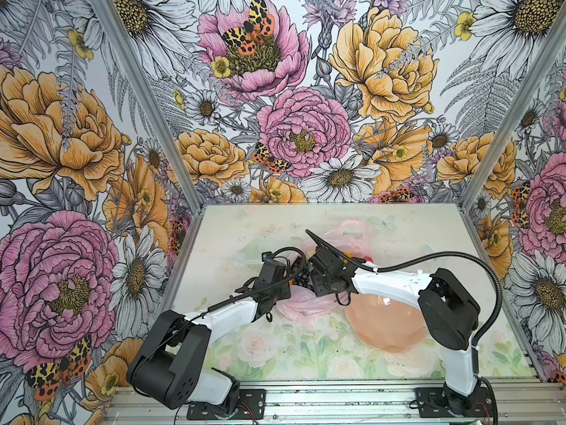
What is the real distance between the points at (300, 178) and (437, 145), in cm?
54.7
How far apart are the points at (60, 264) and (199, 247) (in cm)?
50.5
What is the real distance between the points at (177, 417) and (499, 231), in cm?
119.6
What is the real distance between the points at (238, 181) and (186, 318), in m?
0.79
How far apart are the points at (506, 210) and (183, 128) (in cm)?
119.5
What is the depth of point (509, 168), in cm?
100.1
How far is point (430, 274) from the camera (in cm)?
55.1
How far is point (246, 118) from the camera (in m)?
0.97
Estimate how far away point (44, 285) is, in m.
0.58
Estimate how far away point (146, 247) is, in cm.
91.9
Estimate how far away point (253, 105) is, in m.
0.94
